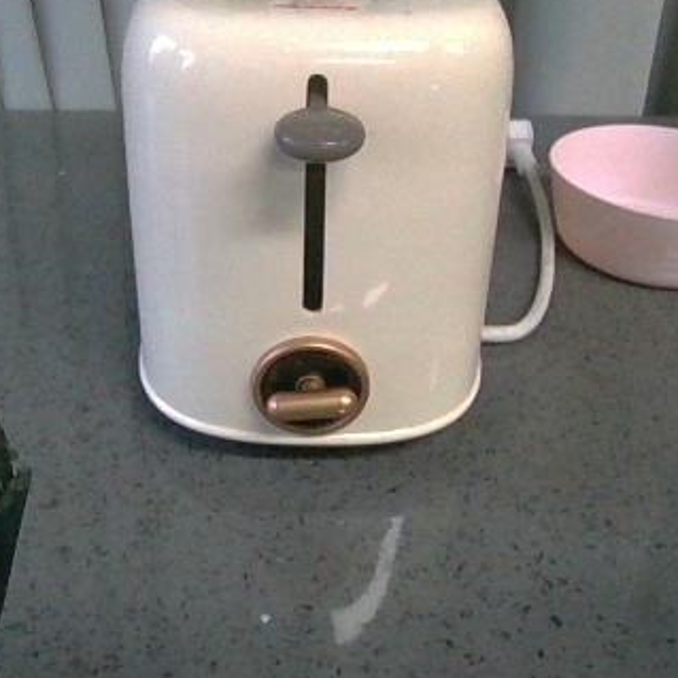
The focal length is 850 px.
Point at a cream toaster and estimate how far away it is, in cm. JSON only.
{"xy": [315, 124], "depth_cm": 22.6}
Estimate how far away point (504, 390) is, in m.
0.355
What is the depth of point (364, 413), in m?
0.301
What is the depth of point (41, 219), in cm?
49.5
